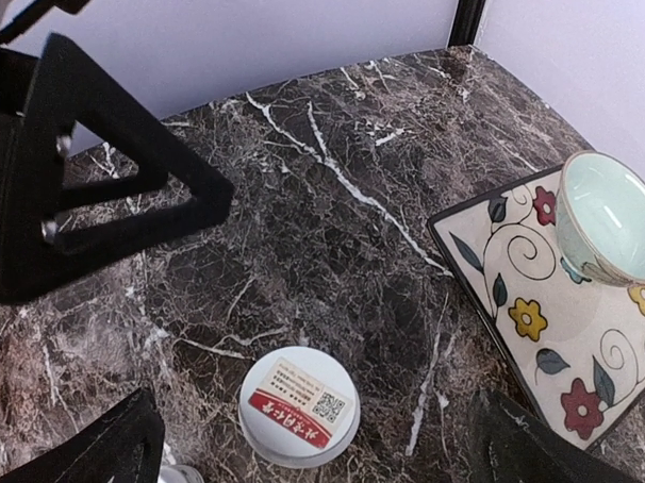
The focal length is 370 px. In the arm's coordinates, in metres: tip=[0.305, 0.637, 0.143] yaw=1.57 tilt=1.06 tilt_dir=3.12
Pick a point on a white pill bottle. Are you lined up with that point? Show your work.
White pill bottle: pixel (299, 406)
Going straight down, the gripper lands at: (314, 419)
Error right in the picture ≈ -0.005 m
Error up in the picture ≈ 0.004 m
Picture right, in the arm's axes = (cos(yaw), sin(yaw)) = (cos(1.57), sin(1.57)) = (0.001, 1.000)
Picture up, in the arm's axes = (-sin(yaw), cos(yaw)) = (-1.000, 0.001)
Move = error right · picture right + error up · picture up = -0.005 · (0.001, 1.000) + 0.004 · (-1.000, 0.001) = (-0.004, -0.005) m
Target = tip + move = (0.305, 0.637) + (-0.004, -0.005) = (0.301, 0.632) m
Distance to move = √((-0.004)² + (-0.005)²) = 0.006 m
Lined up (within 0.02 m)? 0.006 < 0.02, so yes
